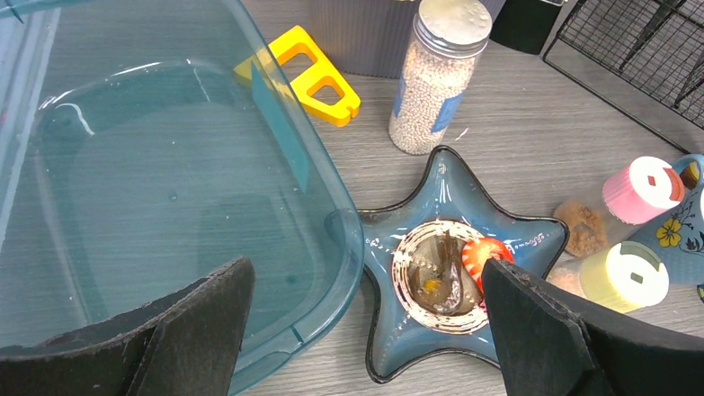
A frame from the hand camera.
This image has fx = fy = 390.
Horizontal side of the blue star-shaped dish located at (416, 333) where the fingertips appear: left
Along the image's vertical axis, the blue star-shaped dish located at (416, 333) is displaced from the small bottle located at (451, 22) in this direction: down.
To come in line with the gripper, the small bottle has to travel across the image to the left.
